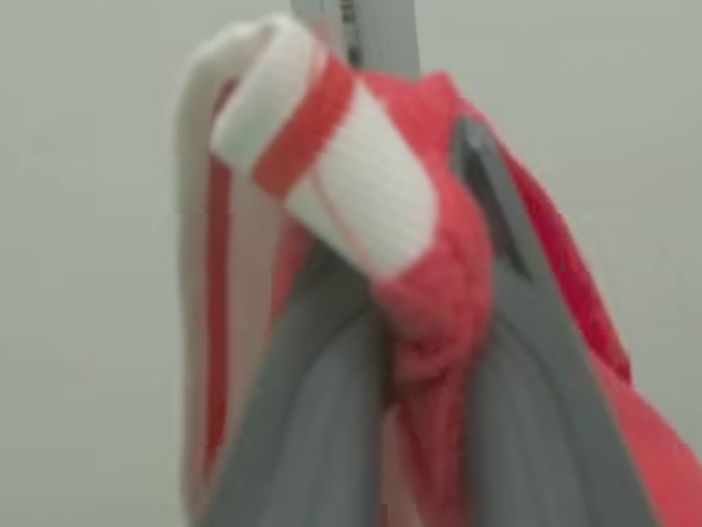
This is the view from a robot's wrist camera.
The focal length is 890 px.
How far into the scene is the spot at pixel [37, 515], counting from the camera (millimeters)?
Around 574 mm.
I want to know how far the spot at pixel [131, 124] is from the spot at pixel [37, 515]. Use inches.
roughly 9.4 in
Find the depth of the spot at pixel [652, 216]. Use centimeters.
Around 61.3 cm.
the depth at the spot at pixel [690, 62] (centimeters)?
Depth: 57.8 cm.
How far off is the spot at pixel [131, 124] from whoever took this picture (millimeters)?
Close to 507 mm.
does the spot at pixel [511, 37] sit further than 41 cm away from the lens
Yes.
